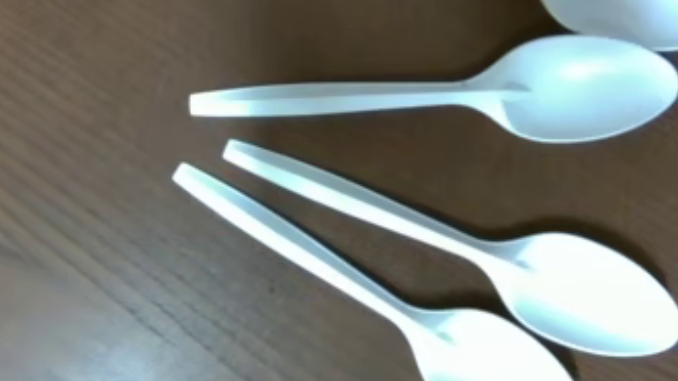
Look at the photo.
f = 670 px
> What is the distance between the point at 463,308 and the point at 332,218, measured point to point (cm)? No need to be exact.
About 6 centimeters.
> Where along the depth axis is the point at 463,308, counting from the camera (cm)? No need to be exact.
About 25 centimeters.
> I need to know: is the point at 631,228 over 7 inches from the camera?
Yes.
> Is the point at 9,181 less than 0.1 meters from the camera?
No.
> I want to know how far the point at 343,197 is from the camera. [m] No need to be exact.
About 0.25 meters.
